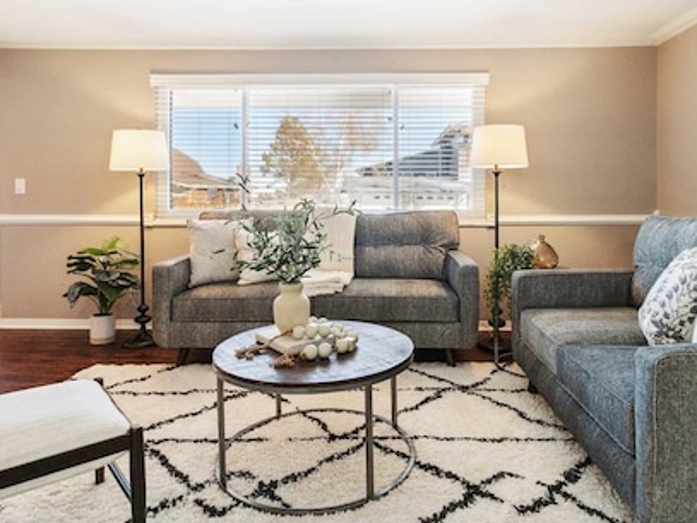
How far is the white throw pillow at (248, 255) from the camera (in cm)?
337.0
